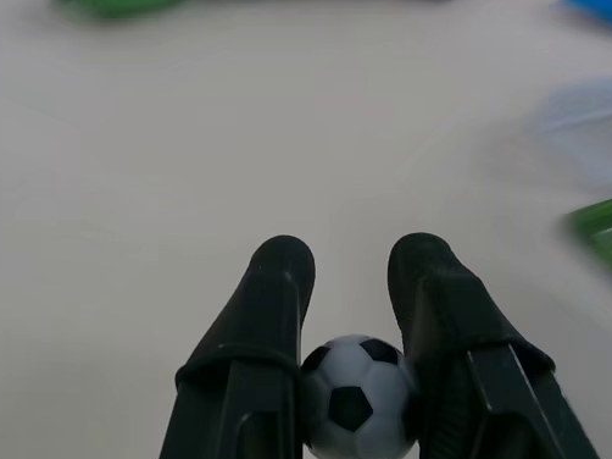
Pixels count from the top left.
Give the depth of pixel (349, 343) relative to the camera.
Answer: 7.6 centimeters.
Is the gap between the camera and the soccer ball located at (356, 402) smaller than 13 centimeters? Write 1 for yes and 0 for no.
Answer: 1
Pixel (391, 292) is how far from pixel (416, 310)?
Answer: 1.8 centimeters.
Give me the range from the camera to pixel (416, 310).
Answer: 7.7 centimeters.
